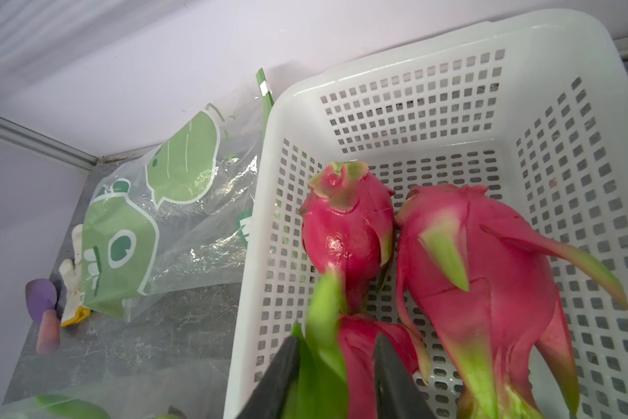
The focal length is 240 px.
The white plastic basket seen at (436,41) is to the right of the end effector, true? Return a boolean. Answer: True
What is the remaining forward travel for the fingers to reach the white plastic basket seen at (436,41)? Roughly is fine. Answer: 7 inches.
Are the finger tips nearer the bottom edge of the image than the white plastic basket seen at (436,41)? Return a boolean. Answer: True.
